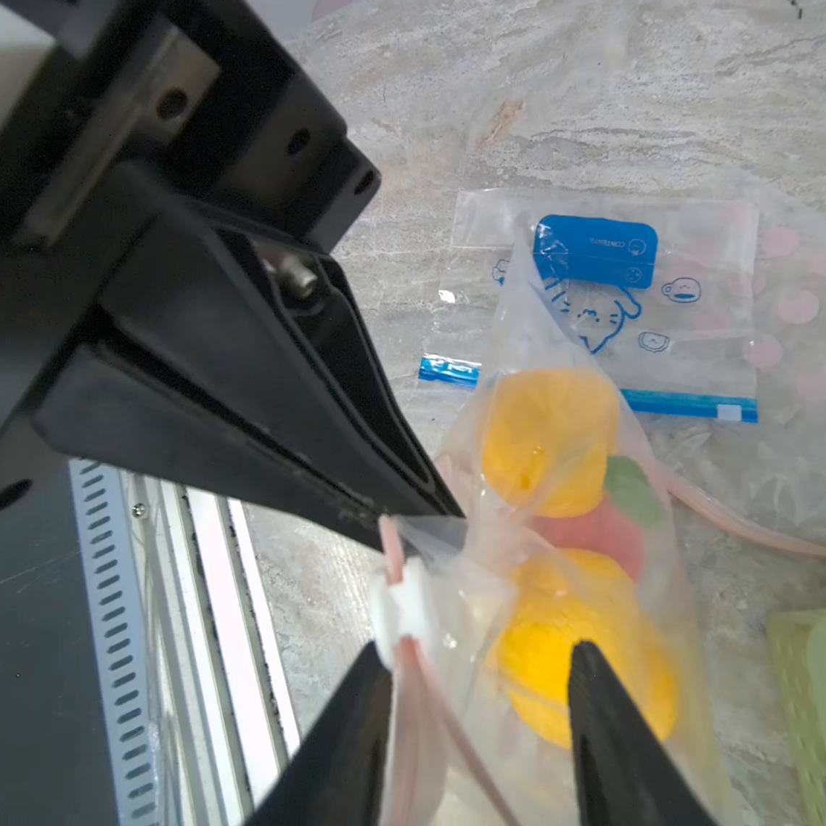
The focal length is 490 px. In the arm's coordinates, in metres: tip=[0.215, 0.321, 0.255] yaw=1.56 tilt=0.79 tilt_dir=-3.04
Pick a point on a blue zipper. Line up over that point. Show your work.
Blue zipper: pixel (604, 293)
Going straight down, the gripper lands at: (525, 597)
Offset right in the image: about 0.064 m
Offset up in the image: about 0.205 m
Image right, in the arm's axes = (cos(yaw), sin(yaw)) = (cos(1.56), sin(1.56)) = (0.011, 1.000)
Image up, in the arm's axes = (-sin(yaw), cos(yaw)) = (-1.000, 0.011)
Move = offset right * image right + offset up * image up = 0.064 * (0.011, 1.000) + 0.205 * (-1.000, 0.011) = (-0.204, 0.066) m
New position = tip + move = (0.215, 0.321) + (-0.204, 0.066) = (0.011, 0.387) m
Distance to move = sqrt((-0.204)^2 + 0.066^2) = 0.214 m
Lined up before moving (within 0.02 m)? 0.214 >= 0.02, so no
